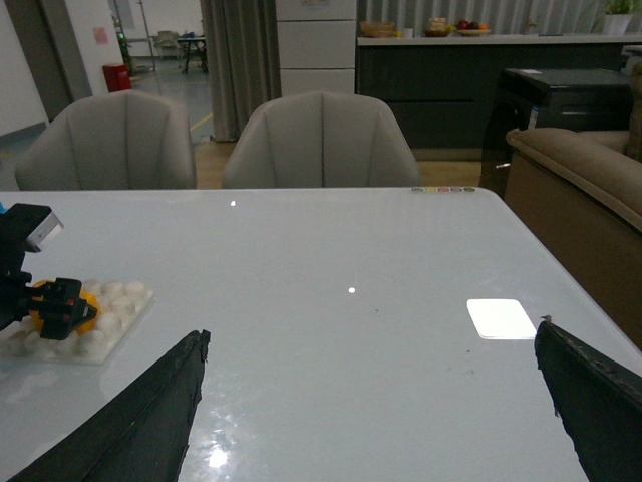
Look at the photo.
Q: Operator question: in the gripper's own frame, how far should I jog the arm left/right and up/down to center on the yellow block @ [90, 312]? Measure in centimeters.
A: It's 27.3 centimeters to the left and 22.3 centimeters down in the gripper's frame.
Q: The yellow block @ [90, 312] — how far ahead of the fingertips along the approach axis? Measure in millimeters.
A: Still 277 millimeters.
